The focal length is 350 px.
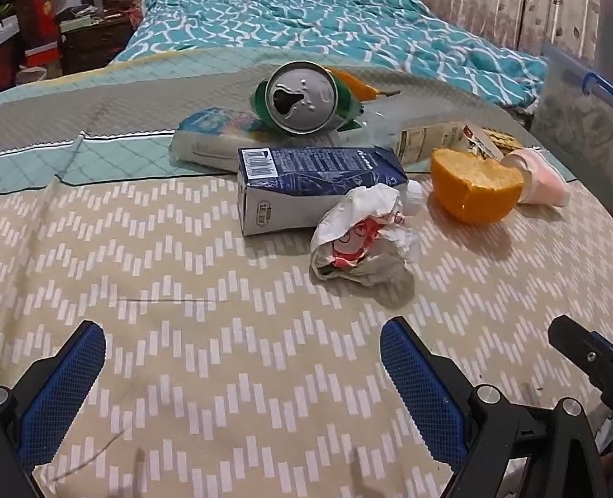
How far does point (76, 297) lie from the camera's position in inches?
7.42

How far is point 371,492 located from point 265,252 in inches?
6.76

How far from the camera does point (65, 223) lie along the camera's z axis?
0.749 ft

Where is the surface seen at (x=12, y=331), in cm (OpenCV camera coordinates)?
(-18.7, 5.8, 15.8)

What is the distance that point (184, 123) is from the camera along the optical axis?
0.955 feet

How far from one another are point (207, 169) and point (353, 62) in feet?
1.47

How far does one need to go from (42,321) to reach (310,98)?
0.811ft

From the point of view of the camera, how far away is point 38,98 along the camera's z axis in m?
0.41

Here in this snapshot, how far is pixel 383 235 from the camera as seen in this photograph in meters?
0.21

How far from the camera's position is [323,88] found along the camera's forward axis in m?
0.24

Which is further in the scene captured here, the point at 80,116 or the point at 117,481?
the point at 80,116

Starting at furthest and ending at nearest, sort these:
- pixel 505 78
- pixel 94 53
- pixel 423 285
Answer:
pixel 94 53 > pixel 505 78 > pixel 423 285

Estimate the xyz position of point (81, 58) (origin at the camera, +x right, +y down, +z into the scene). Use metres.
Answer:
(-1.232, -1.088, 1.413)

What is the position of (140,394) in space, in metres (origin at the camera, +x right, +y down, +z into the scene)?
(-0.087, 0.081, 0.159)

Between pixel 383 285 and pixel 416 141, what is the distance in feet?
0.52

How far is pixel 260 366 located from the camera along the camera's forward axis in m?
0.19

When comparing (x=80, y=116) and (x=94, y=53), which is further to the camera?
(x=94, y=53)

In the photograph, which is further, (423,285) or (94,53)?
(94,53)

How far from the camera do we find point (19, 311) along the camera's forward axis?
0.17 meters

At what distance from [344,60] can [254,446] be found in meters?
0.65

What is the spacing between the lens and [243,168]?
0.23 metres

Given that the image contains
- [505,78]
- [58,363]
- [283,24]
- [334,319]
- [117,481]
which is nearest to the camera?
[58,363]

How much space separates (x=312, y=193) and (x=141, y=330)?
0.14 meters
